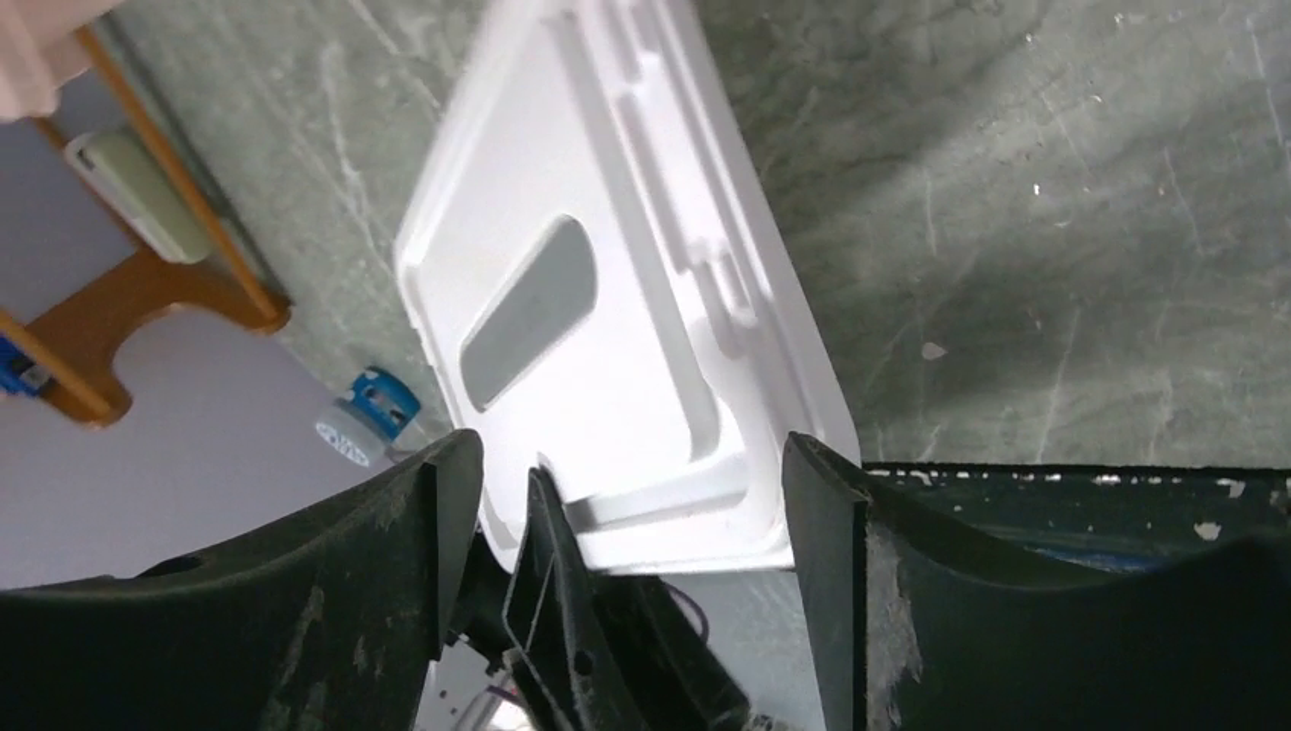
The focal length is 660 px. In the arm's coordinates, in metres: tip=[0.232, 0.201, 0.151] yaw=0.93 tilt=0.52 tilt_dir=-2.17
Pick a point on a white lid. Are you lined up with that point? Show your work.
White lid: at (603, 293)
Where the gripper would land: (710, 334)
Offset right in the picture: about -0.044 m
Offset up in the picture: about -0.021 m (as if seen from straight overhead; perspective puts the point's pixel above the landing spot)
Picture right, in the arm's axes = (cos(yaw), sin(yaw)) = (cos(0.93), sin(0.93)) = (0.598, 0.802)
Picture up, in the arm's axes = (-sin(yaw), cos(yaw)) = (-0.802, 0.598)
Move = offset right * picture right + offset up * picture up = -0.044 * (0.598, 0.802) + (-0.021) * (-0.802, 0.598) = (-0.009, -0.048) m
New position = tip + move = (0.232, 0.201) + (-0.009, -0.048) = (0.223, 0.153) m
Distance to move = sqrt((-0.009)^2 + (-0.048)^2) = 0.049 m
Lined up (within 0.02 m)? 0.049 >= 0.02, so no
